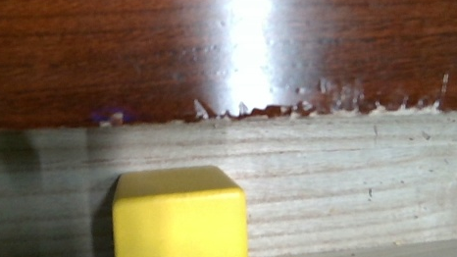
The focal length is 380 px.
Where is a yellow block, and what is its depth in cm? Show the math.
Location: (180, 244)
Edge pixels: (114, 250), (247, 240)
Size in pixels = sqrt((247 - 114)^2 + (250 - 240)^2) = 133 px
True size ≈ 5.1 cm
Depth = focal length * true size / size in pixels = 380 * 5.1 / 133 = 14.6 cm
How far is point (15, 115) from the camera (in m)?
0.092
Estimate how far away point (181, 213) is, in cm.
14.2
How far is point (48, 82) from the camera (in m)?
0.093
